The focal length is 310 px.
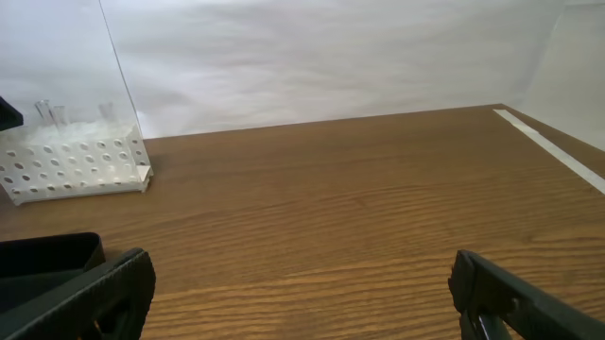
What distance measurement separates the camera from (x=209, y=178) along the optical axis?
1.551 feet

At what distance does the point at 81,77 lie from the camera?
532 millimetres

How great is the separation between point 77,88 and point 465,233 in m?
0.646

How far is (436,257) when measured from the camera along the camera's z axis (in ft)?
1.061

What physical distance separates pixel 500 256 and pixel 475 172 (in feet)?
0.567

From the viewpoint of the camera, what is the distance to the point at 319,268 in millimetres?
316

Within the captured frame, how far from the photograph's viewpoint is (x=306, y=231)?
0.363 meters

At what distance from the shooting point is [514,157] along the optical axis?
492mm

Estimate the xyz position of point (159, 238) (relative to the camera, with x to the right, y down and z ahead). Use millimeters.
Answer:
(-167, 77, 364)

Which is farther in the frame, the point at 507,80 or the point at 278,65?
the point at 507,80

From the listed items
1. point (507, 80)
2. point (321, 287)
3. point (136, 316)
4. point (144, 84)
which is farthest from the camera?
point (507, 80)

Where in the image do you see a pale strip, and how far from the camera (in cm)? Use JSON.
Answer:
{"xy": [548, 145], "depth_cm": 51.8}

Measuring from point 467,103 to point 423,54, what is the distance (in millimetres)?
164

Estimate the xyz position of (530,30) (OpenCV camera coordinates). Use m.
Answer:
(0.453, -0.281, 0.606)

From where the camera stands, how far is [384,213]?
0.387m

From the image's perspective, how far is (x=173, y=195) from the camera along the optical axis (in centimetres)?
44.0

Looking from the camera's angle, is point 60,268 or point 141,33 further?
point 141,33

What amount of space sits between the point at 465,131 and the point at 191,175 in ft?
1.621
